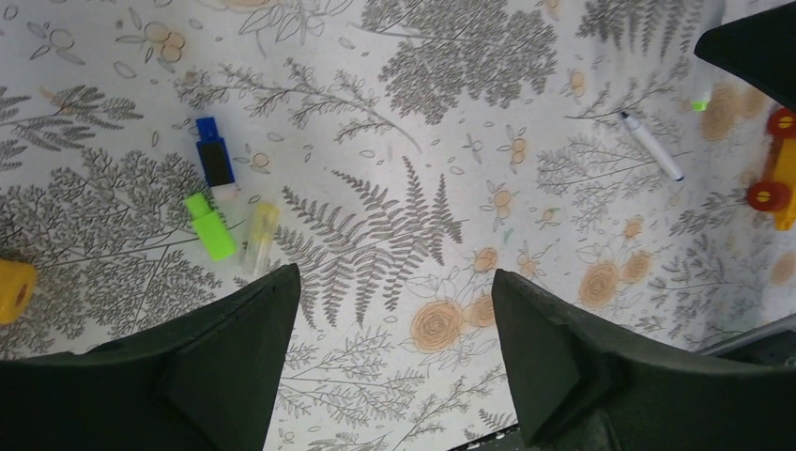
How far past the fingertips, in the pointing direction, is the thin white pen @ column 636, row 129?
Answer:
I'd say 6.4 in.
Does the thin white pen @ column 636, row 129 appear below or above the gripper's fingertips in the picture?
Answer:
The thin white pen @ column 636, row 129 appears above the gripper's fingertips in the picture.
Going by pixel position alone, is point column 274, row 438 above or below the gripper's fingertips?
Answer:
In the image, point column 274, row 438 is below the gripper's fingertips.
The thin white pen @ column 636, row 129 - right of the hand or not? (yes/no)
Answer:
Yes
